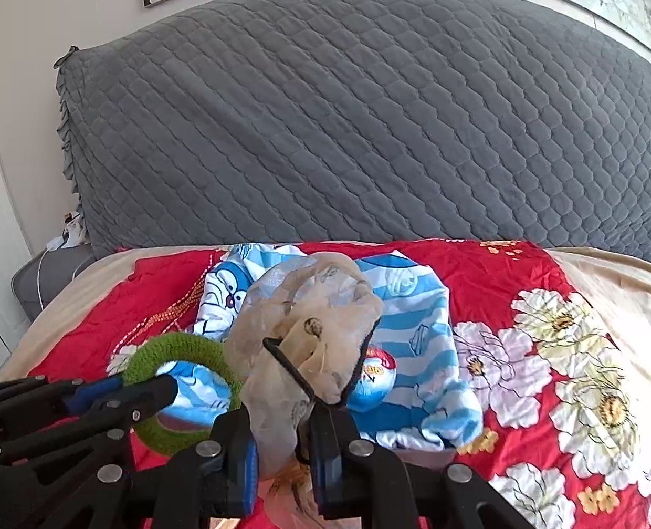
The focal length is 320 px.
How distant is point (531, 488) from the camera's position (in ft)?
0.60

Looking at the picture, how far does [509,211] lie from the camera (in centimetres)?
60.2

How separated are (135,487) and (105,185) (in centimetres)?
82.8

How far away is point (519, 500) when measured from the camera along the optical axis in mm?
178

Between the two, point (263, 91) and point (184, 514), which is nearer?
point (184, 514)

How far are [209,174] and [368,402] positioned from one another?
564 mm

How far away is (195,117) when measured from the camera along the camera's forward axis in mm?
595

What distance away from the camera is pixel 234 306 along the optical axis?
42.2cm

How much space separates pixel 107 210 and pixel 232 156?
1.229ft

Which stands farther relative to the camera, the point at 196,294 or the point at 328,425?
the point at 196,294

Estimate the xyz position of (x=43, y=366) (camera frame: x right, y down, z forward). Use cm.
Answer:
(-42.6, 14.3, 33.1)

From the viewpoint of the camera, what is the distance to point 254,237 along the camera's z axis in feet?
2.25

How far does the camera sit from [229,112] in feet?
1.93

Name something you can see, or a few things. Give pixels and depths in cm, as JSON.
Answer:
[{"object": "beige scrunchie", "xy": [305, 330], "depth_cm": 9.0}]

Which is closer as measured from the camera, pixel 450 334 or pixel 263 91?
pixel 450 334

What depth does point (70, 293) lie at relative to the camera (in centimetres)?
54.1

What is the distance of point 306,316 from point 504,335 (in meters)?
0.35

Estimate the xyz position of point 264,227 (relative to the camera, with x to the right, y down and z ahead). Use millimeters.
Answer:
(-129, -79, 676)
